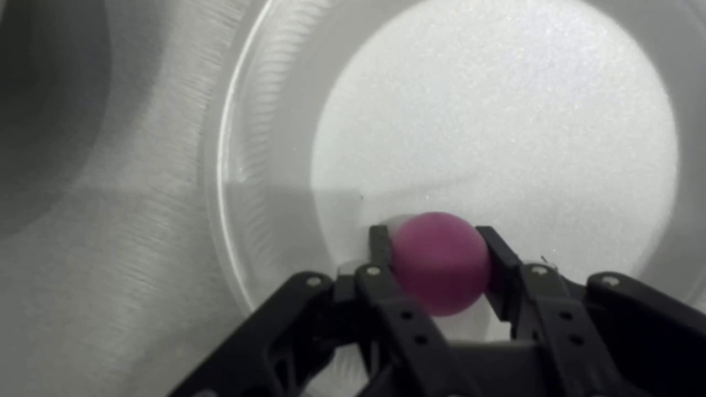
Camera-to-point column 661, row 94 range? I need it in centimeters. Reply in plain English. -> Looks like 17.3 cm.
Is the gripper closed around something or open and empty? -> The gripper is closed around a round pink object.
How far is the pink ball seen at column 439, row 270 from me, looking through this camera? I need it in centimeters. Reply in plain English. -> 13.9 cm, roughly.
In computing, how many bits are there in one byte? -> There are eight bits in one byte.
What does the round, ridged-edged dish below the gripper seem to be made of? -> It seems to be made of clear or translucent plastic.
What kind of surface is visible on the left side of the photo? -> A grey, brushed metal-looking surface
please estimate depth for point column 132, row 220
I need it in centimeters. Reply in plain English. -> I'd estimate 18.2 cm.
